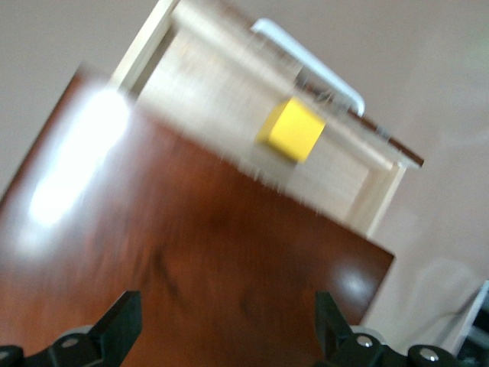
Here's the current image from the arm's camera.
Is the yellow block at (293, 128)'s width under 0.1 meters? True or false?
true

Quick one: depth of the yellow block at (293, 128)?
about 338 millimeters

